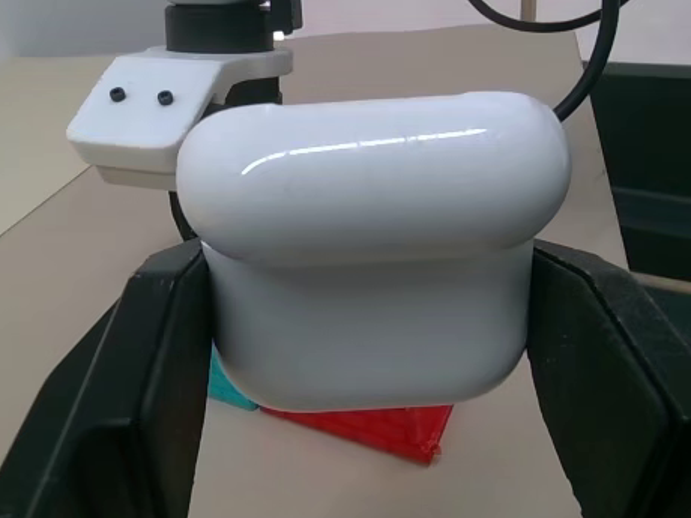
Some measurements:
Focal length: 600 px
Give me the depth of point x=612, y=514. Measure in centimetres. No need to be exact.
7 centimetres.
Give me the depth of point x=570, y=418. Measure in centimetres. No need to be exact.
8 centimetres.
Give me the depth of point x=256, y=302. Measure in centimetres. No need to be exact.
9 centimetres.
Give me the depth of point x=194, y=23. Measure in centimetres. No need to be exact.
24 centimetres.
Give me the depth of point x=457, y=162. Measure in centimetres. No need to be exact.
7 centimetres.
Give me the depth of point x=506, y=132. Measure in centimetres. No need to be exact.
7 centimetres.
